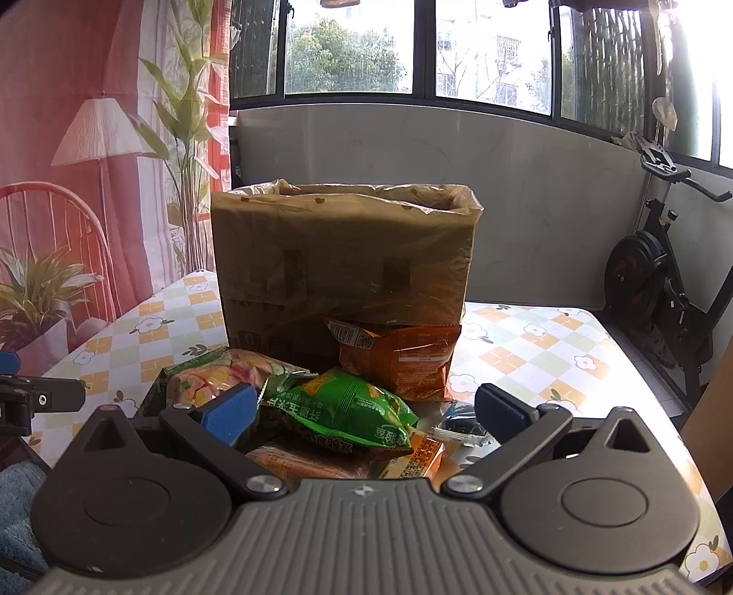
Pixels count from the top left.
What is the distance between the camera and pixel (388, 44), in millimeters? That's 1387 mm.
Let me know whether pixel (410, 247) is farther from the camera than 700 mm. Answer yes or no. no
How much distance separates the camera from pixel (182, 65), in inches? Depth: 23.5 in.
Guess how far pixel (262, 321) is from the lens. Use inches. Depth: 16.3 in.
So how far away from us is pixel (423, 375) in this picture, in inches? 12.9 in from the camera.
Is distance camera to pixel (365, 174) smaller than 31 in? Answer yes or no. no
